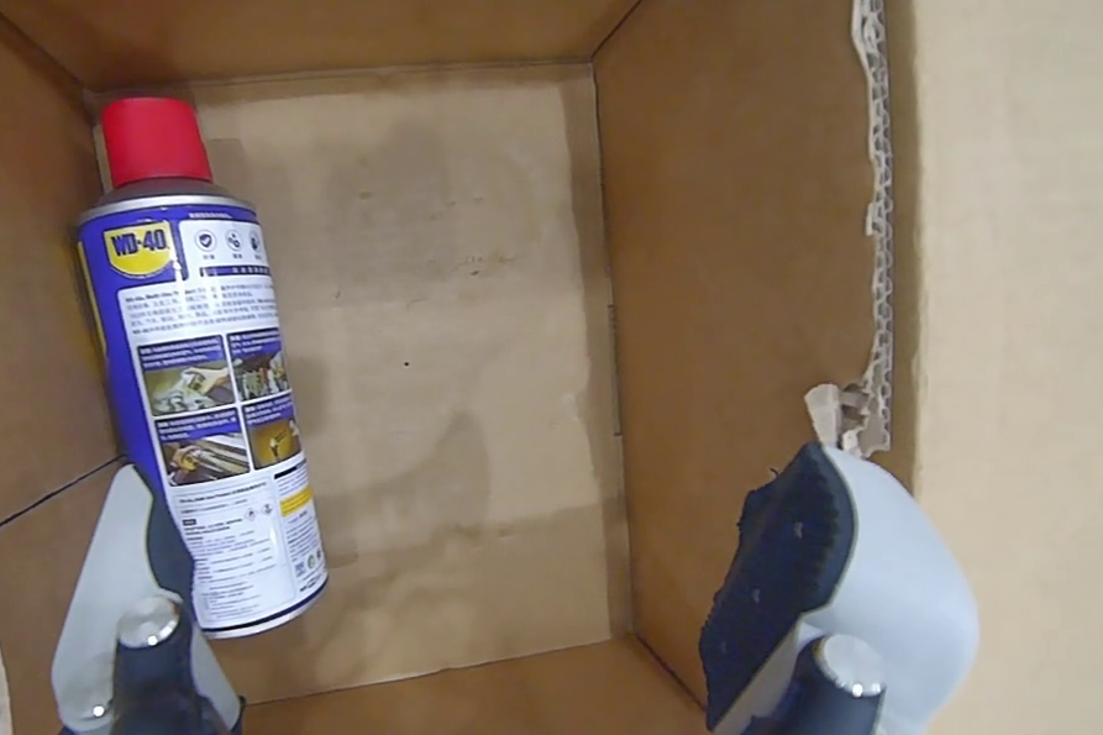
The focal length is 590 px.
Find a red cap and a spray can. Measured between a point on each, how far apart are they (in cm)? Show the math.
Red cap: at (148, 137), depth ≈ 19.5 cm
Spray can: at (171, 256), depth ≈ 19.0 cm
Offset across the image ≈ 4.4 cm
Depth offset = 19.5 - 19.0 = 0.5 cm
Straight-line distance = √(offset across the image² + depth offset²) = √(4.4² + 0.5²) = 4.4 cm
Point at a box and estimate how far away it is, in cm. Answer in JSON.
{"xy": [571, 120], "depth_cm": 26.4}
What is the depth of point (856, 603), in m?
0.075
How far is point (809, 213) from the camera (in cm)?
15.4
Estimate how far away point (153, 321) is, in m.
0.193
